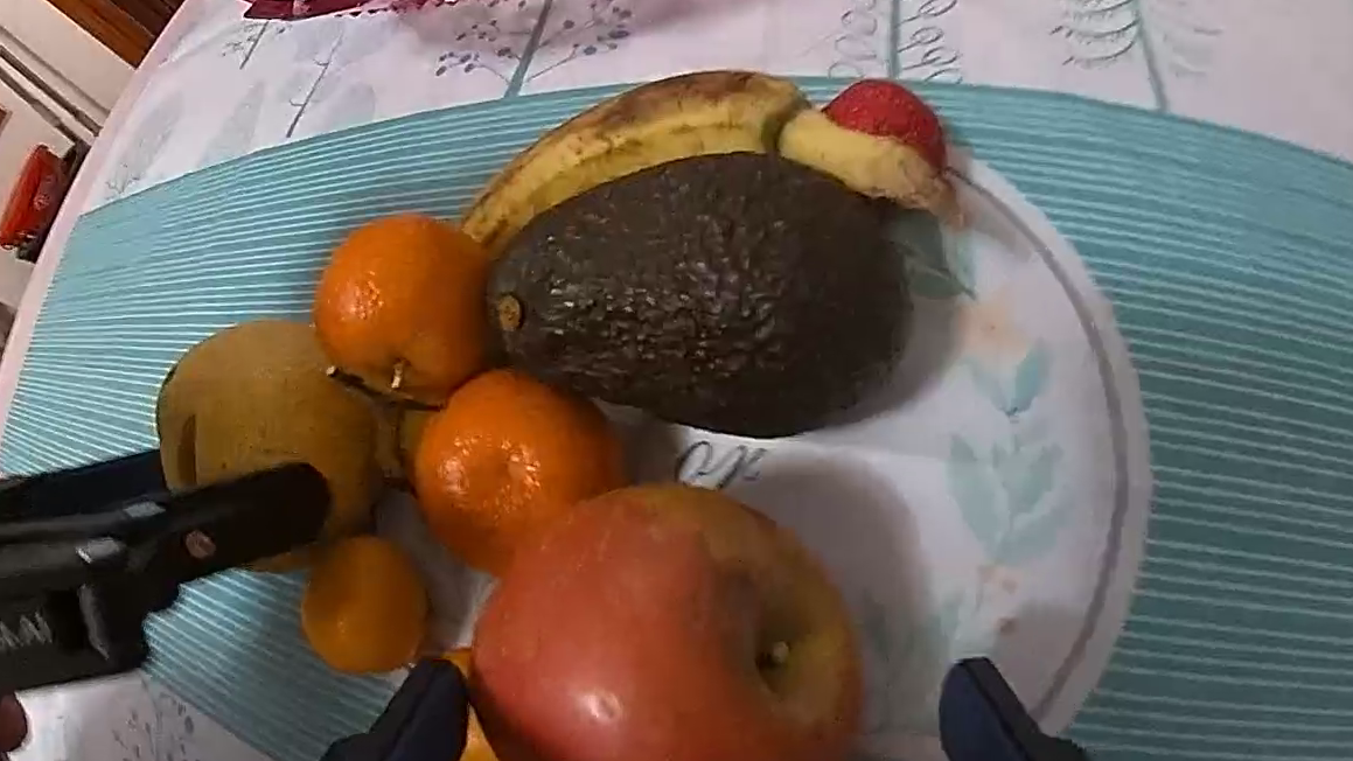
**Quick check: how far is the large red-yellow apple located at (665, 688) from the banana located at (653, 124)? Roughly is fine. Say it as you would aloud.**
five inches

**Length of the dark rough avocado? Roughly is fine. Say it as you would aloud.**
three inches

**How wide does the hand have to open to take the dark rough avocado? Roughly is fine. Say it as you would aloud.**
two inches

**Find which of the large red-yellow apple and the banana located at (653, 124) lies farther from the camera.**
the banana

